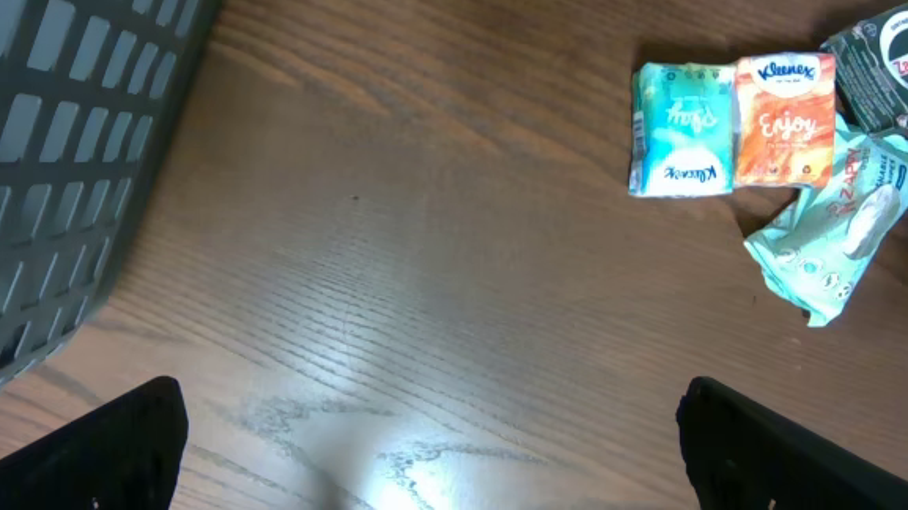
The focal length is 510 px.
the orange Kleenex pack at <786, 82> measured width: 0.05 m
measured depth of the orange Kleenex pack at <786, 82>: 0.28 m
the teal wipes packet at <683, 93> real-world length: 0.07 m
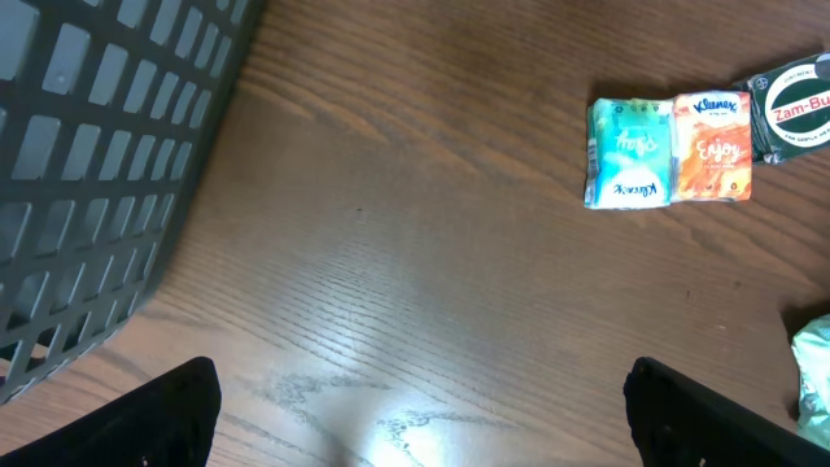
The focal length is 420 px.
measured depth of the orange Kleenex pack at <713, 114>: 0.28 m
